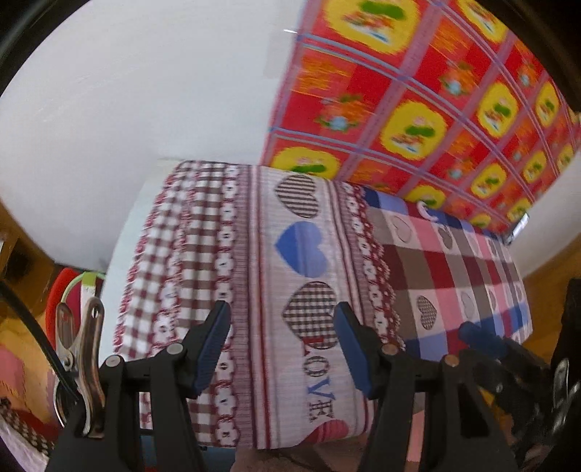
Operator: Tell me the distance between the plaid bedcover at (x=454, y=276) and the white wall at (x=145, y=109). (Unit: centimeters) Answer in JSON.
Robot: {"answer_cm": 62.1}
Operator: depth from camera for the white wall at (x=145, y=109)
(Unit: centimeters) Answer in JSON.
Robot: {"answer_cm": 23.9}
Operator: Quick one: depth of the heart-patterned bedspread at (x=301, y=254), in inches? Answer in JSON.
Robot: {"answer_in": 11.4}
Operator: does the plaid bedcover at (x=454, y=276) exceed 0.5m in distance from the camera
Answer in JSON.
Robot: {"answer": false}
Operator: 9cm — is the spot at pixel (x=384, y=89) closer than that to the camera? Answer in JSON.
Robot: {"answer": false}
